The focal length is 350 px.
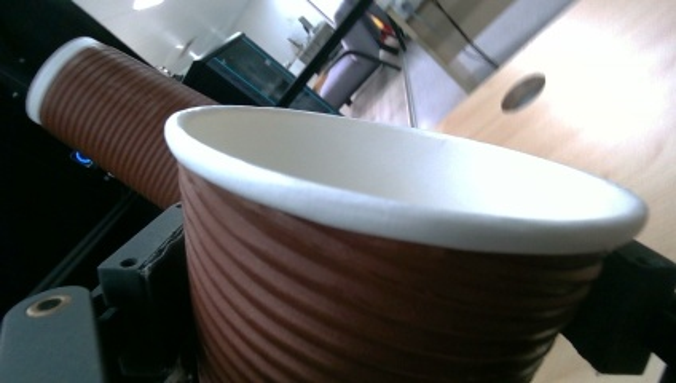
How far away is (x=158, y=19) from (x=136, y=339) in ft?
12.570

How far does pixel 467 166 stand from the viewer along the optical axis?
0.400ft

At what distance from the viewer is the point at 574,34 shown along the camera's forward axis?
357mm

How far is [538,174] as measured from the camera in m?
0.097

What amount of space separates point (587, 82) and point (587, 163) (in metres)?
0.096

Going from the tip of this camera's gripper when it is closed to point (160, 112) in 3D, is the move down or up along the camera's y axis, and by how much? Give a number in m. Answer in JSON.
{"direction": "up", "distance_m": 0.051}

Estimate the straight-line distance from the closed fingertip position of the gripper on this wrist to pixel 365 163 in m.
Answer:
0.031

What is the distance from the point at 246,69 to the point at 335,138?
1.720 meters

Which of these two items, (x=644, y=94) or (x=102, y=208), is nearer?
(x=644, y=94)

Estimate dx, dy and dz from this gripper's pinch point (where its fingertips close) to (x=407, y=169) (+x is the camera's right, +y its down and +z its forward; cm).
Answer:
(1.8, -1.5, 2.2)

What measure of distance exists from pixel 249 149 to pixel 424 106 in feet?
7.506

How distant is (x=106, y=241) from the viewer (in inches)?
44.67

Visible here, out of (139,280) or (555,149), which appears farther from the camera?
(555,149)

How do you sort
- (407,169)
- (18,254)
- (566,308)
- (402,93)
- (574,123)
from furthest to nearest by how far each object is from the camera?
(402,93) → (18,254) → (574,123) → (407,169) → (566,308)

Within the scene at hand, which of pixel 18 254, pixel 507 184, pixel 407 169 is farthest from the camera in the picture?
pixel 18 254

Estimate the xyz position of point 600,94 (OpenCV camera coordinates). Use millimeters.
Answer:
(217, -79, 283)

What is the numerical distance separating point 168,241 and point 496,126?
37.3 centimetres

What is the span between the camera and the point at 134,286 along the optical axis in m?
0.063

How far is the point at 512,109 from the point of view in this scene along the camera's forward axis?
36.7 centimetres

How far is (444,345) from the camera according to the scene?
0.169ft

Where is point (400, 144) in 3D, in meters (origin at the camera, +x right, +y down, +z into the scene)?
(0.026, -0.019, 0.143)

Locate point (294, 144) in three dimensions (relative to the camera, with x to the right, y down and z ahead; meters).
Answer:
(-0.016, -0.017, 0.127)

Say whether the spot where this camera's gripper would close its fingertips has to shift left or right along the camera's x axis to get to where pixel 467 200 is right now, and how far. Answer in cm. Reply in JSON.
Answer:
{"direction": "right", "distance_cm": 3.4}

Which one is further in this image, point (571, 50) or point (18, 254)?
point (18, 254)

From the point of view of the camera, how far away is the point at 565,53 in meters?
0.351

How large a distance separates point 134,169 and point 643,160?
12.53 inches

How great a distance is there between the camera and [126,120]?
19.1 centimetres
